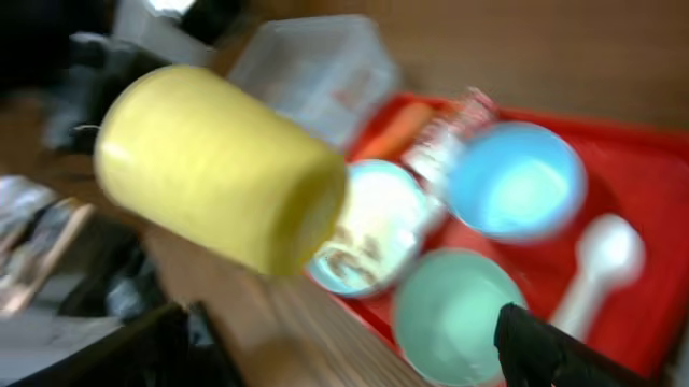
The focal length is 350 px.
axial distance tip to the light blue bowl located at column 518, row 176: 27.7 cm
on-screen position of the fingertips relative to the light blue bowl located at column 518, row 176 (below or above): below
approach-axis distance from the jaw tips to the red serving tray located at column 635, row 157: 23.4 cm
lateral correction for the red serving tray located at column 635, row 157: right
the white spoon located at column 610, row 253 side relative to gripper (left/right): right
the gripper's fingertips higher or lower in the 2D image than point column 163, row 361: higher
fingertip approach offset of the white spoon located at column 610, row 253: 17.4 cm
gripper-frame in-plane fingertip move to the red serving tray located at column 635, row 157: right: 27.1 cm, down: 3.2 cm
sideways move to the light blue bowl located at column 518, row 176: right: 18.9 cm
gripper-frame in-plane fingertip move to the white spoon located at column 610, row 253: right: 22.6 cm, down: 9.6 cm
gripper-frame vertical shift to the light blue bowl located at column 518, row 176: down: 6.9 cm
